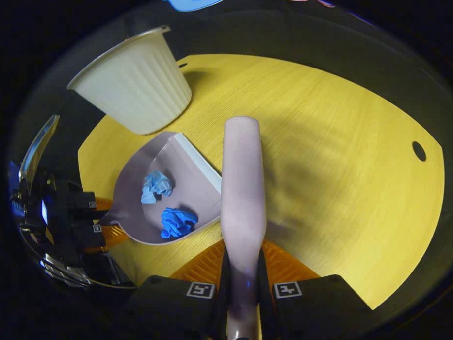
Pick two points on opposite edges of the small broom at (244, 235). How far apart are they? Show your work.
Physical size ≈ 3.1 cm
Edges: (222, 235), (264, 235)
Size in the image = 264 - 222 = 42 px
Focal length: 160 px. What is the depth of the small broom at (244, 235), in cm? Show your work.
Distance from the camera = focal length * physical size / size in the image = 160 * 3.1 / 42 = 11.8 cm
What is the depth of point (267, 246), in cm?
12.7
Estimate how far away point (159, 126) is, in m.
0.263
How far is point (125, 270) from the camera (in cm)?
22.0
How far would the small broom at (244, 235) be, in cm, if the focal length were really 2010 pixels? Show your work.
Distance from the camera = focal length * physical size / size in the image = 2010 * 3.1 / 42 = 148.4 cm
